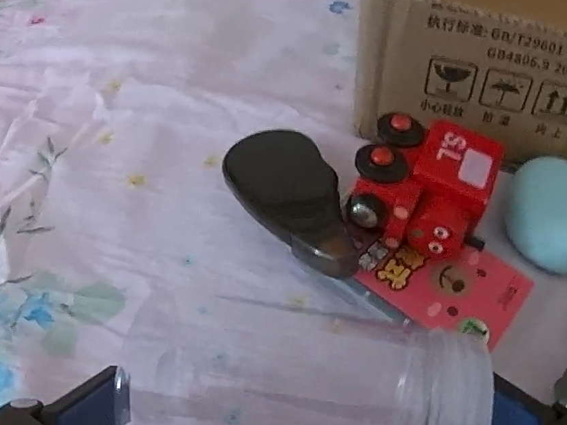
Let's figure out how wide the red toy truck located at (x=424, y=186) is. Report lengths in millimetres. 46 mm
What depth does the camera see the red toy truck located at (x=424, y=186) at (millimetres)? 168 mm
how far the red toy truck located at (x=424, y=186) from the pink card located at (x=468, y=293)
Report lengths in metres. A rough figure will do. 0.04 m
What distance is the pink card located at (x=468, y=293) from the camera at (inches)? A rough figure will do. 7 in
